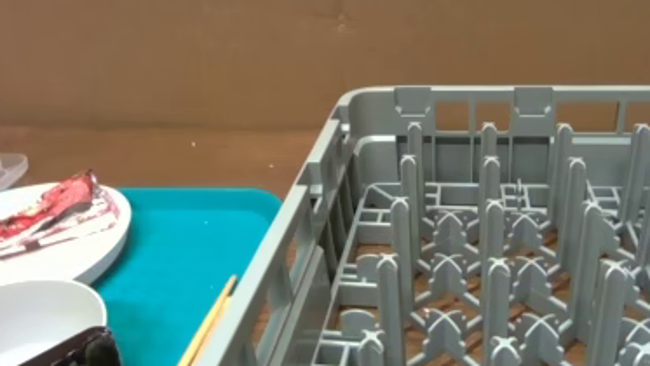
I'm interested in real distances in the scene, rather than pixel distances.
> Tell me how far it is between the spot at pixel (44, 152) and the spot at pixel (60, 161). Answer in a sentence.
A string stretched from the spot at pixel (44, 152) to the spot at pixel (60, 161) would measure 0.044 metres.
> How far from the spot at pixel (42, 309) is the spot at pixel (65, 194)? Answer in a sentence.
The straight-line distance between the spot at pixel (65, 194) and the spot at pixel (42, 309) is 0.149 metres.
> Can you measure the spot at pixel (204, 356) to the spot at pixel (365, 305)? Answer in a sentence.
Between the spot at pixel (204, 356) and the spot at pixel (365, 305), the distance is 0.180 metres.
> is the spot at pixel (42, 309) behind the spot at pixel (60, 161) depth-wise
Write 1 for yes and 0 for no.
0
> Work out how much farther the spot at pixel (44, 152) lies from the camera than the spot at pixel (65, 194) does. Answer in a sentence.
The spot at pixel (44, 152) is more remote from the camera than the spot at pixel (65, 194) by 0.186 metres.
